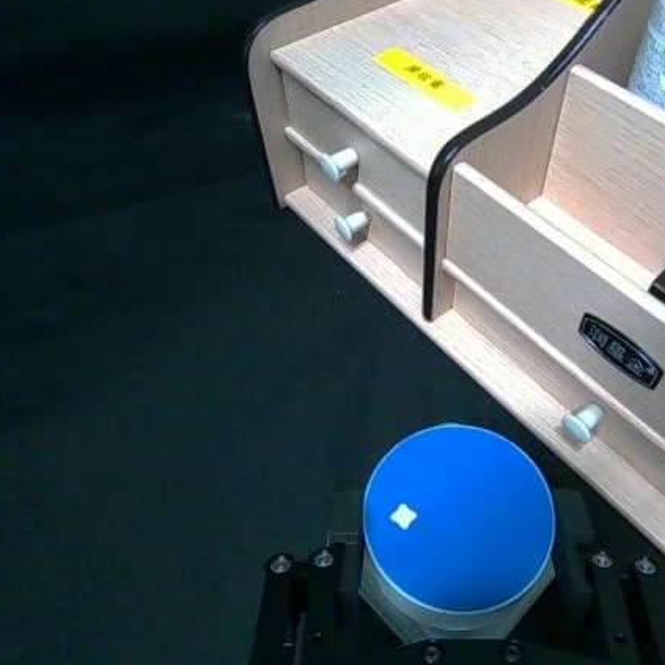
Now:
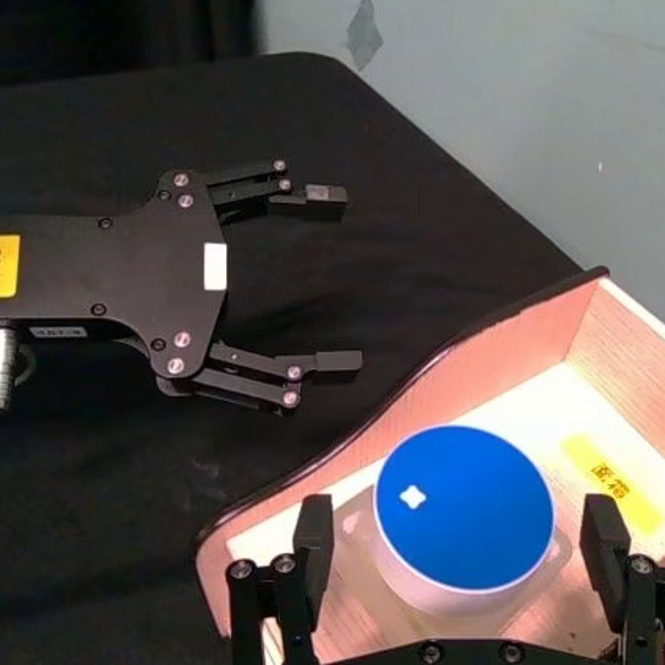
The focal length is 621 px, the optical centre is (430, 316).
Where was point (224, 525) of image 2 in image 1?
[266, 29]
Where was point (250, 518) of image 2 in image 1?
[287, 30]
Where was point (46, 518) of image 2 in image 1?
[113, 156]
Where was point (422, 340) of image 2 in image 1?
hidden
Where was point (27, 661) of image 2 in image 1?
[125, 233]
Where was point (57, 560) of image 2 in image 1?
[130, 178]
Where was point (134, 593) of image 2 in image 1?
[200, 190]
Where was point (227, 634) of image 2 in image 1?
[284, 196]
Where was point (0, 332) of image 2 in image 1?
out of view
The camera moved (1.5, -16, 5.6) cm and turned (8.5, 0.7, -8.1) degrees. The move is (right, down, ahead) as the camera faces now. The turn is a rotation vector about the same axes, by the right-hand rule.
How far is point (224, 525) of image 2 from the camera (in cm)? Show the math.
Match in image 1: (266, 29)
Lens distortion: small
With the camera's turn undone = (266, 29) rotated by (-8.5, -0.7, 8.1) degrees = (301, 114)
Parallax in y = 114 - 525 = -411 px
Pixels from centre = 114 - 316 = -202 px
Depth = (focal length * move down - pixels from centre * move ahead) / parallax = (621 * (-16) - (-202) * 5.6) / (-411) = (-9936 - (-1131.2)) / (-411) = -8804.8 / (-411) = 21.4 cm
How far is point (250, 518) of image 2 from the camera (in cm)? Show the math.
Match in image 1: (287, 30)
Lens distortion: small
With the camera's turn undone = (287, 30) rotated by (-8.5, -0.7, 8.1) degrees = (321, 118)
Parallax in y = 118 - 518 = -400 px
Pixels from centre = 118 - 316 = -198 px
Depth = (focal length * move down - pixels from centre * move ahead) / parallax = (621 * (-16) - (-198) * 5.6) / (-400) = (-9936 - (-1108.8)) / (-400) = -8827.2 / (-400) = 22.1 cm
